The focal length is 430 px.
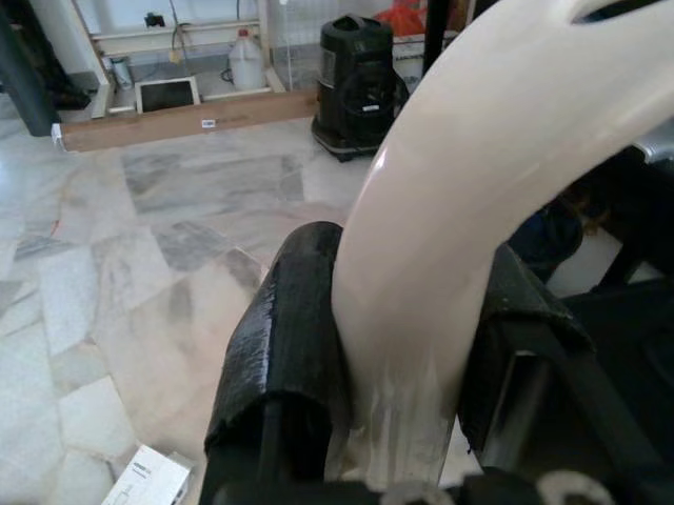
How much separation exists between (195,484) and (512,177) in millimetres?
882

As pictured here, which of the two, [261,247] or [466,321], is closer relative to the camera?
[466,321]

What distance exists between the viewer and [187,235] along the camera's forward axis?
126.7 cm

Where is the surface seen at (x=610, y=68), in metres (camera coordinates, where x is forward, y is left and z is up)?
(0.068, -0.043, 0.028)

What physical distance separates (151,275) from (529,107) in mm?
1211

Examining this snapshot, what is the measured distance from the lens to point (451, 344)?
0.07 metres

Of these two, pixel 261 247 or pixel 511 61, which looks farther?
pixel 261 247

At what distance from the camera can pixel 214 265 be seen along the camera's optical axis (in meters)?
1.18

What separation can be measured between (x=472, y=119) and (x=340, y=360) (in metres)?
0.05

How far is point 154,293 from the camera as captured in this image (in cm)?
110.9

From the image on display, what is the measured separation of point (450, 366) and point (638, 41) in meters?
0.06

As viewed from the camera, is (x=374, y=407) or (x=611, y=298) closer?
(x=374, y=407)

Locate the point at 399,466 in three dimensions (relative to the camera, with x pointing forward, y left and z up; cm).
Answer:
(7.8, -1.1, -4.0)

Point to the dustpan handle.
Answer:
(442, 241)

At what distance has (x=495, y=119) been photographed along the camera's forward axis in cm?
7.7

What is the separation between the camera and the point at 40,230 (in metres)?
1.29

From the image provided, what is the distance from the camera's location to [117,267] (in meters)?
1.18

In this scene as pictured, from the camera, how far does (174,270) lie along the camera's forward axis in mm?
1166
